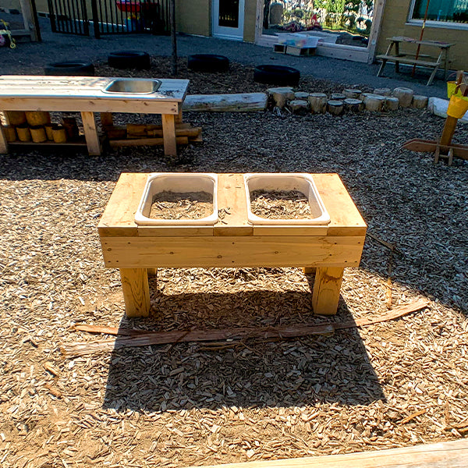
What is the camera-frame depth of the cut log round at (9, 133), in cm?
550.4
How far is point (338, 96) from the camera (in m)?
7.760
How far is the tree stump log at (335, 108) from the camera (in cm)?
737.1
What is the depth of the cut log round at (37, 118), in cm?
552.3
